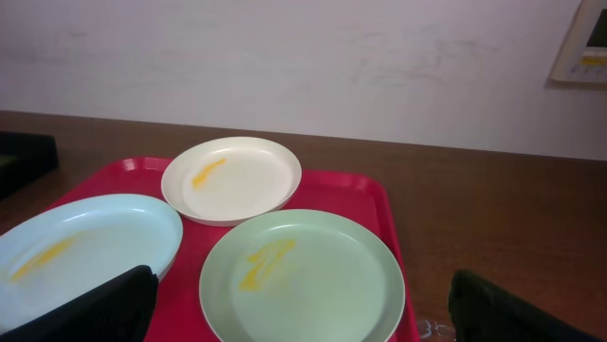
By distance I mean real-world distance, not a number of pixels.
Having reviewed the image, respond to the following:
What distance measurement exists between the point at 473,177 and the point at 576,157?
0.253 meters

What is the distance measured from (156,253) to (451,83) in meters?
0.531

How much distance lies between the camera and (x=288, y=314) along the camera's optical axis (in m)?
0.266

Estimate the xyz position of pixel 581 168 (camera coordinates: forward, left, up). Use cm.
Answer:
(53.9, -49.8, 0.2)

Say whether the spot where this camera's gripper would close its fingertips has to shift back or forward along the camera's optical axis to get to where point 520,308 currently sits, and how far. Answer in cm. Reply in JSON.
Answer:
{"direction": "back", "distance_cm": 2.7}

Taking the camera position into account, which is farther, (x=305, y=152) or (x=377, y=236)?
(x=305, y=152)

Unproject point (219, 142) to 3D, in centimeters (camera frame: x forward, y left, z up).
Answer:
(48.6, 12.8, 4.2)

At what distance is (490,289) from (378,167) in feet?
1.463

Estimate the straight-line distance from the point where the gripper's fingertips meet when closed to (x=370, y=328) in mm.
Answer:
197

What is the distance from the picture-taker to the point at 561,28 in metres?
0.484

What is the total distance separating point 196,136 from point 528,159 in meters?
0.628

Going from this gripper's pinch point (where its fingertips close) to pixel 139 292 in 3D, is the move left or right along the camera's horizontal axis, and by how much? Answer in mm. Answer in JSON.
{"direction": "left", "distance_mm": 45}

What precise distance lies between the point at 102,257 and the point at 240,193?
0.565 feet

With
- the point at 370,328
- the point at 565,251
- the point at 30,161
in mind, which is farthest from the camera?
the point at 30,161

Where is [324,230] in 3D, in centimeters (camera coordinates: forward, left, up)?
(35.3, -2.8, -6.9)

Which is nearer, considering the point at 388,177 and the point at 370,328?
the point at 370,328

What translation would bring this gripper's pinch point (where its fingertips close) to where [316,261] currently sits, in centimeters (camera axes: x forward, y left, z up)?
(22.5, -1.6, -6.1)

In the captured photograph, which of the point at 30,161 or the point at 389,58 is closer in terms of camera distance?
the point at 30,161

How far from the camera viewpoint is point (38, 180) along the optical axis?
1.449ft

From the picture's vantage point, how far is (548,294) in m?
0.298

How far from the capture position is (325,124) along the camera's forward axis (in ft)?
2.004

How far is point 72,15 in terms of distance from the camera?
0.571m

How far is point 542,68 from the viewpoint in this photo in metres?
0.513

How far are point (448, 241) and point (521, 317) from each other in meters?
0.326

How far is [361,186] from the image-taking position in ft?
1.452

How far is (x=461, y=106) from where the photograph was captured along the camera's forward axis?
560 millimetres

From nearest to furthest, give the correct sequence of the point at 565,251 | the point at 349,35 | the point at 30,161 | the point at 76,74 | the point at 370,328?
1. the point at 370,328
2. the point at 565,251
3. the point at 30,161
4. the point at 349,35
5. the point at 76,74
